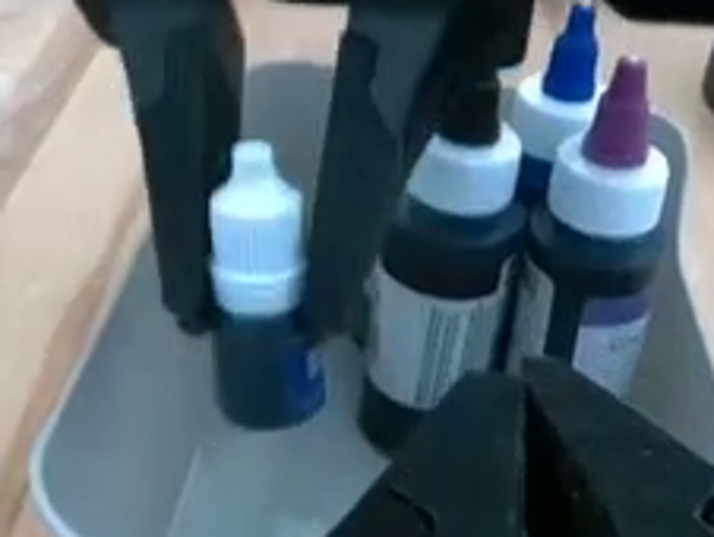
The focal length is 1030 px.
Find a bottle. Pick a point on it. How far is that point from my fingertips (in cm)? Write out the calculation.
Where the fingertips would meet: pixel (518, 395), depth ≈ 10.9 cm
Bottle: pixel (592, 232), depth ≈ 24.3 cm
Forward = object depth - fingertip depth = 24.3 - 10.9 = 13.4 cm
Right of the fingertips ≈ 3.0 cm
Down from the fingertips ≈ -1.6 cm
Total distance = √(forward² + right² + down²) = √(13.4² + 3.0² + (-1.6)²) = 13.8 cm
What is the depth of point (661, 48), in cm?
58.5
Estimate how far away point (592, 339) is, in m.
0.249
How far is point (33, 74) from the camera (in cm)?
46.9
